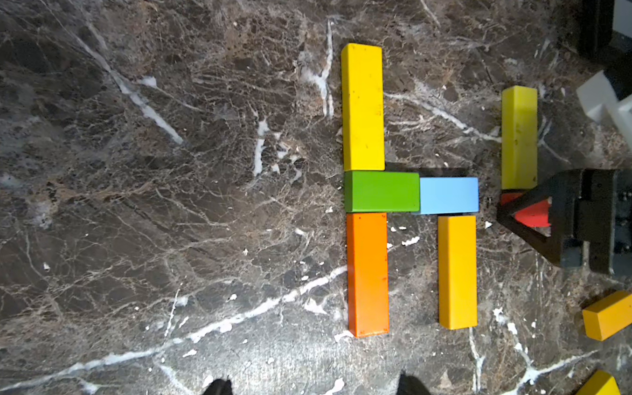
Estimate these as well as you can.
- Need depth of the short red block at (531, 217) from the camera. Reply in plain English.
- About 27.5 centimeters from the camera.
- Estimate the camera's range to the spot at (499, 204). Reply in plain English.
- Somewhere near 30.4 centimeters.
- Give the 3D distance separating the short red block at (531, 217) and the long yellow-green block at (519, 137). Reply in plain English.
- Roughly 7.1 centimeters.
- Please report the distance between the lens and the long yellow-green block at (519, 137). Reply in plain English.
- It's about 29.6 centimeters away.
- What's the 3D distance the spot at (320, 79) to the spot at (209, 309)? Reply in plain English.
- Approximately 18.1 centimeters.
